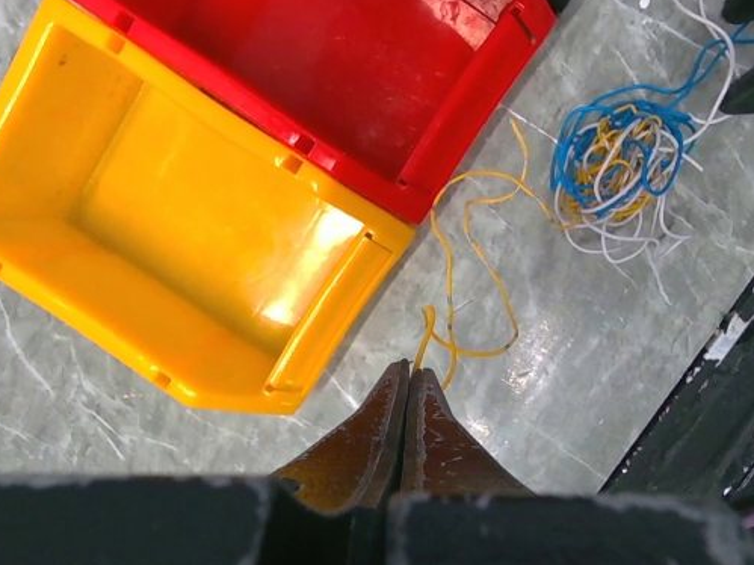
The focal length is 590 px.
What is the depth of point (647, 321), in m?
0.331
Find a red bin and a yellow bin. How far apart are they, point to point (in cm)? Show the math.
Red bin: pixel (370, 55), depth: about 31.2 cm
Yellow bin: pixel (123, 200), depth: about 32.8 cm
Gap across the image: about 15.8 cm
Depth gap = 32.8 - 31.2 = 1.6 cm
Straight-line distance = sqrt(gap across the image^2 + depth gap^2) = sqrt(15.8^2 + 1.6^2) = 15.9 cm
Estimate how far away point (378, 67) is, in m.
0.313
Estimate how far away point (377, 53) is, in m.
0.311
